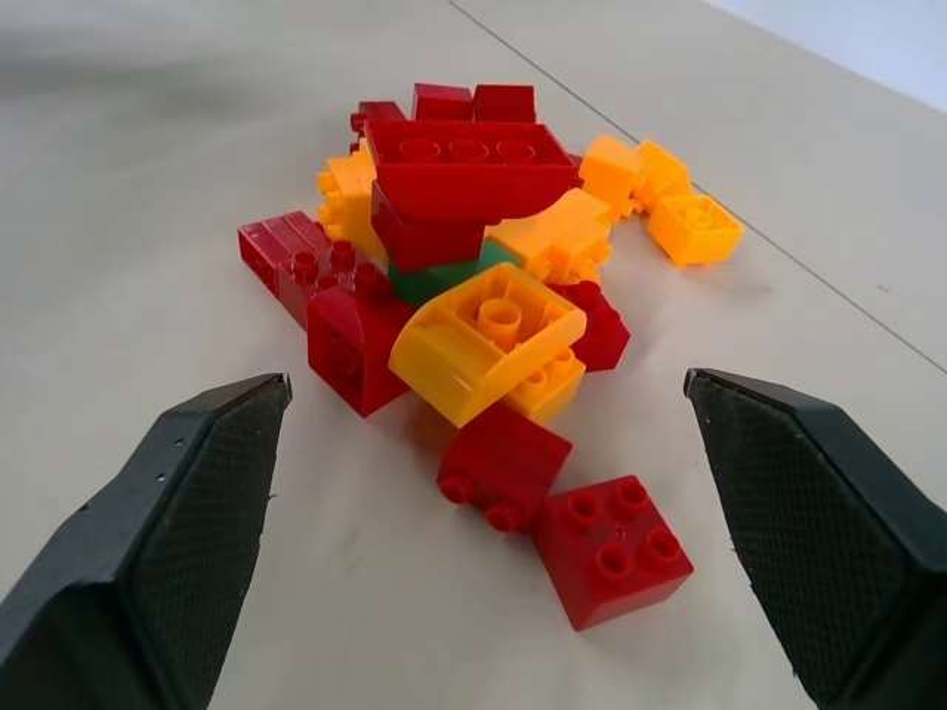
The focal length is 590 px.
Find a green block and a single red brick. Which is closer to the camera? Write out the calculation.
Green block: at (446, 278), depth ~ 17.8 cm
Single red brick: at (610, 549), depth ~ 14.2 cm
Depths: 14.2 < 17.8
Closer: single red brick
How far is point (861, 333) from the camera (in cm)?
24.8
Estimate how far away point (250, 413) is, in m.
0.09
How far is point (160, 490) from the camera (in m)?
0.06
